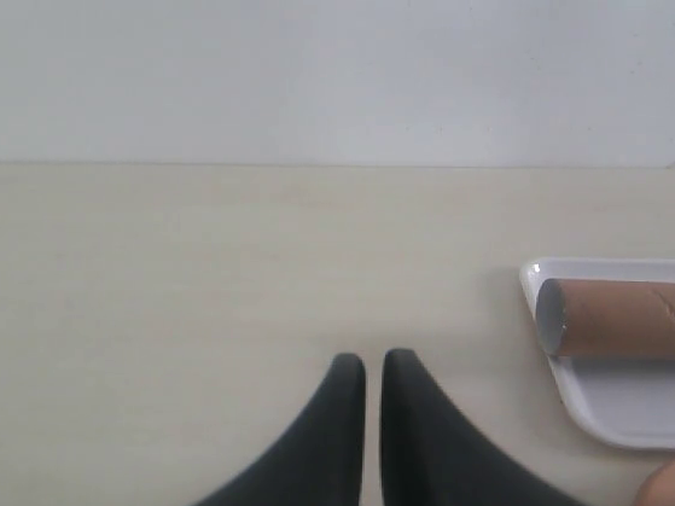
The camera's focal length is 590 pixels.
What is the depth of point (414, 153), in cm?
67.4
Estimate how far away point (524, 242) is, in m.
0.54
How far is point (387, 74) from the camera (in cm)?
62.5
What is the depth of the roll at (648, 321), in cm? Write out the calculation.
Physical span ≈ 4.9 cm
Edge pixels: (647, 358), (650, 282)
Span in pixels = √((650 - 647)² + (358 - 282)²) = 76 px
Distance from the camera = focal length × physical span / span in pixels = 590 × 4.9 / 76 = 38.0 cm
